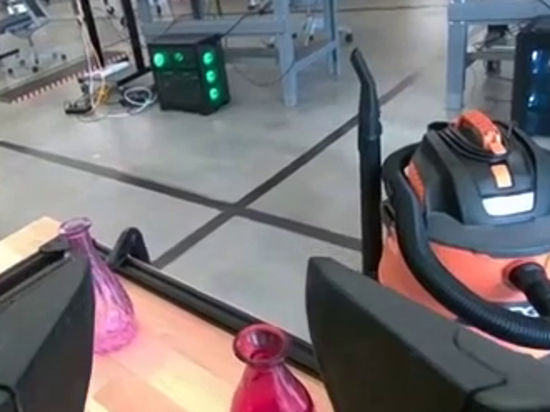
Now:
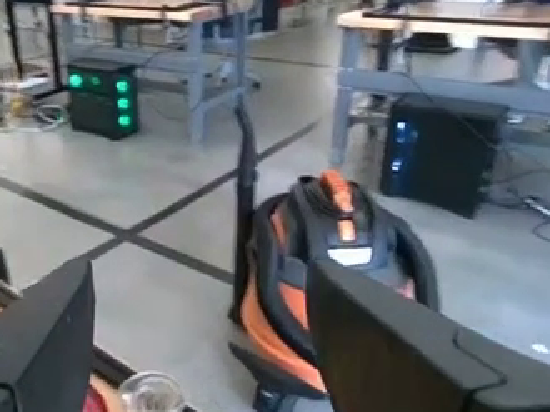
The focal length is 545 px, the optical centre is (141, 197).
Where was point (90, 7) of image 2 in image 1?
out of view
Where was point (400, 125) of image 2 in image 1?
[534, 55]
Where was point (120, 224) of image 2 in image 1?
[226, 199]
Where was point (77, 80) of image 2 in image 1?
[161, 59]
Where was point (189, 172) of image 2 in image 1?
[289, 138]
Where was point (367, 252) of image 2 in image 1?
[529, 198]
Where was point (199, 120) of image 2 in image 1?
[293, 83]
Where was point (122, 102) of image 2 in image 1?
[209, 75]
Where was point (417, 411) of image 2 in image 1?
on the gripper
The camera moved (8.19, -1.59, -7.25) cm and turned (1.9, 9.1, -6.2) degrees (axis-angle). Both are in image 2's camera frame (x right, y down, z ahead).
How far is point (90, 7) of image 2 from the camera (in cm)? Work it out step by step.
Match in image 1: out of view, so can't triangulate
Depth ≈ 356.3 cm
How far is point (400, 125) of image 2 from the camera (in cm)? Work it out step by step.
Match in image 1: (534, 55)
Lens distortion: too large to triangulate
Depth ≈ 261.4 cm
